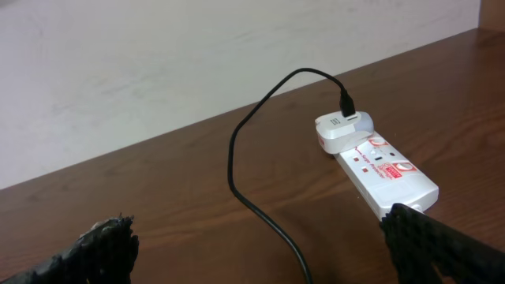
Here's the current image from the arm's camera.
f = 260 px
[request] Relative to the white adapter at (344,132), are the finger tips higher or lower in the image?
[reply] In the image, the finger tips appear lower than the white adapter at (344,132).
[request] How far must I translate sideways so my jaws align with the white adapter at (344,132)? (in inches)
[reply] Probably 4.6 inches to the right.
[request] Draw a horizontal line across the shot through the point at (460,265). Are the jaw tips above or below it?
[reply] The jaw tips appear above the point at (460,265) in the shot.
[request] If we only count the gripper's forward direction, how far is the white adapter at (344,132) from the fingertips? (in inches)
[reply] Roughly 8.9 inches.
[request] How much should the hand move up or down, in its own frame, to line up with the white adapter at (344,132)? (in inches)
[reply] You'd move 2.1 inches down.
